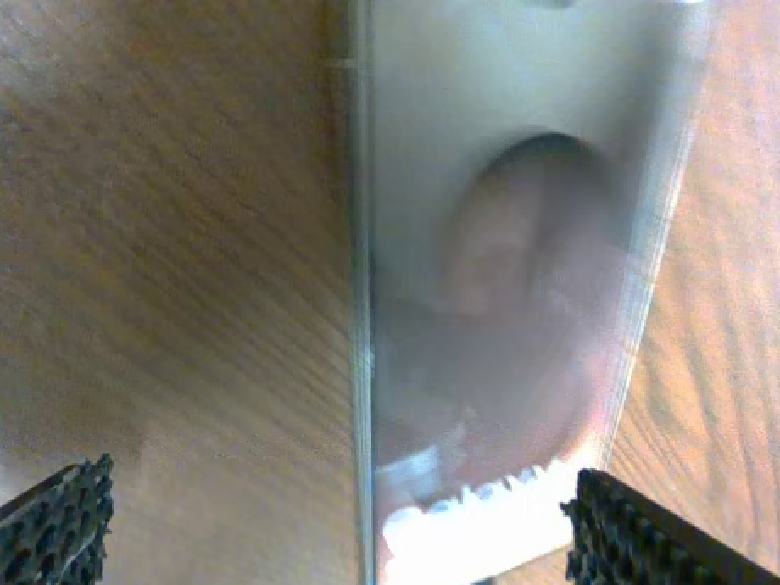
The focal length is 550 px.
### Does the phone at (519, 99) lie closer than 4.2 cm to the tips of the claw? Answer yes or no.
no

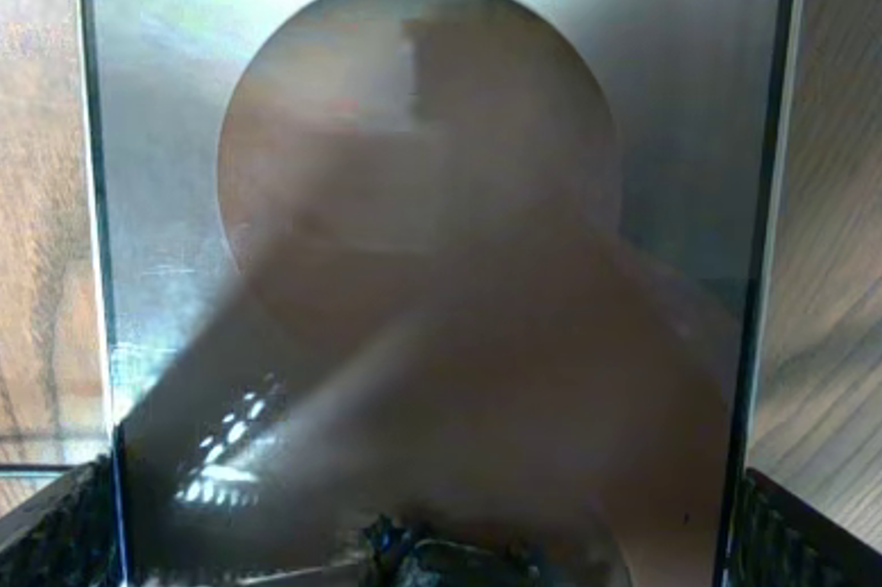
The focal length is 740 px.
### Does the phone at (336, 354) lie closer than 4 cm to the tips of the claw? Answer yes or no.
yes

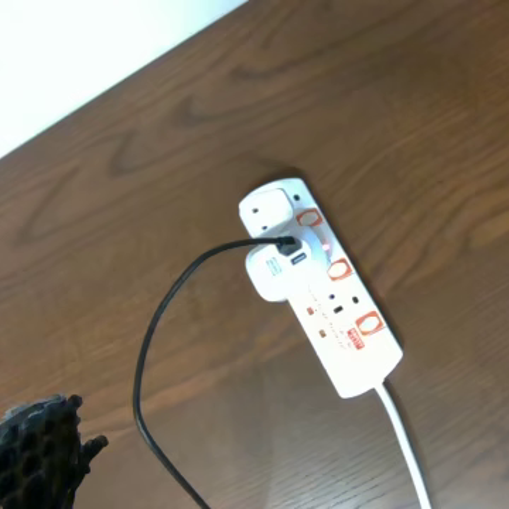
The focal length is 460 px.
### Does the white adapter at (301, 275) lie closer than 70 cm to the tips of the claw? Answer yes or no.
yes

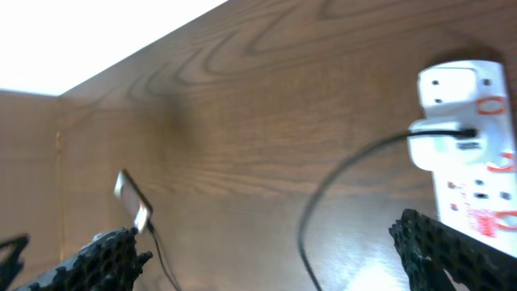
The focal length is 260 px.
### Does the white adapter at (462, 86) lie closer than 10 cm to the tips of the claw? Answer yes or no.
no

